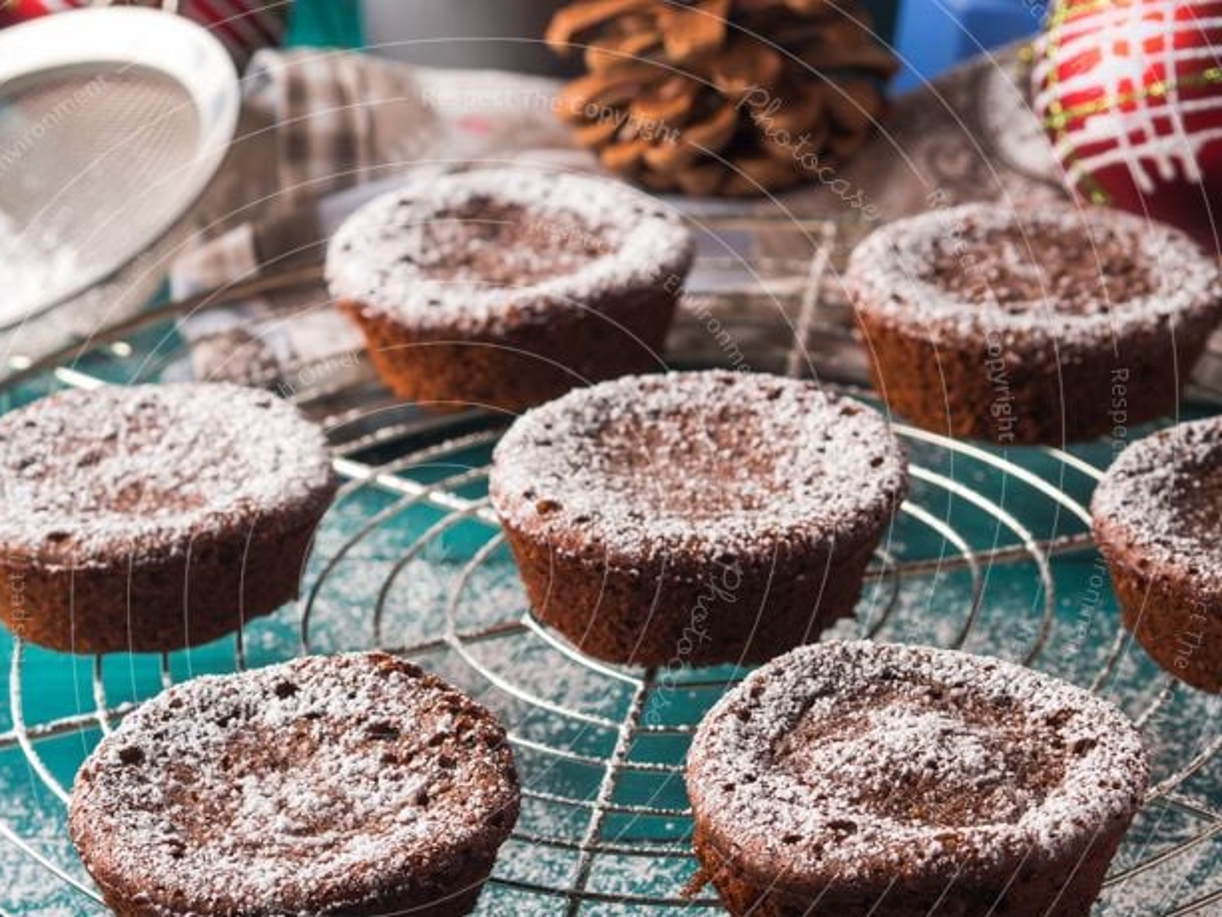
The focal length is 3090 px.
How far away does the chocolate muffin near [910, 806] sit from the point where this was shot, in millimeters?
473 mm
